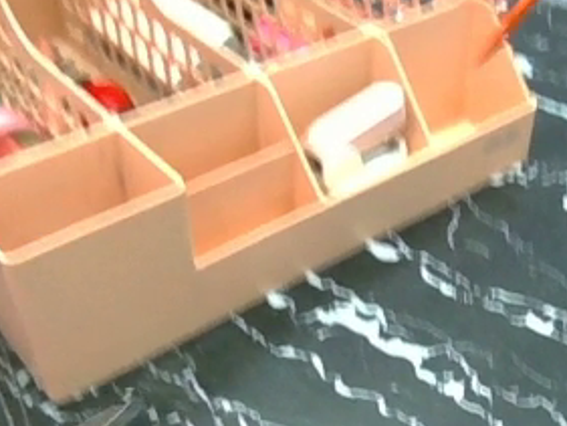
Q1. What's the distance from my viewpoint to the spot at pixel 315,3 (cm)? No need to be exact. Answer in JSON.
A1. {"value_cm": 55}

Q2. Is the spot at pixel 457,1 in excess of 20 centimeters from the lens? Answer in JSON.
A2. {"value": true}

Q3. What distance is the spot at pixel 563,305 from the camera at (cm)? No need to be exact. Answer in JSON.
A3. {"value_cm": 45}

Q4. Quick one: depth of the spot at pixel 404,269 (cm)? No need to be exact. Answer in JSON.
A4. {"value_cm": 48}

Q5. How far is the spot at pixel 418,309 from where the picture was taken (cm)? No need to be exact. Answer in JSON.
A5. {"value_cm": 45}

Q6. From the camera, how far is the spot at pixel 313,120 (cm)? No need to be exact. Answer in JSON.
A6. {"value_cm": 50}

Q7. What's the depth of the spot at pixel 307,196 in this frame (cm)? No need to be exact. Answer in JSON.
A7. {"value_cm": 47}

